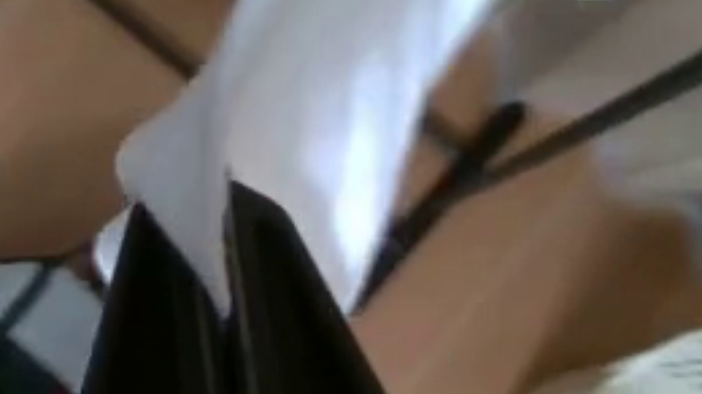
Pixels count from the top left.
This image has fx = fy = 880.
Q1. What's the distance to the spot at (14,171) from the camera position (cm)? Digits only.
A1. 127

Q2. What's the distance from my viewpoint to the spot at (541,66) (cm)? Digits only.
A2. 129

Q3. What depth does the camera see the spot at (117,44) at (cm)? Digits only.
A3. 134

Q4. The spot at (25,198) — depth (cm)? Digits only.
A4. 127

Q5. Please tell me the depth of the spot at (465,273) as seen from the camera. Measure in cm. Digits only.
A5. 137

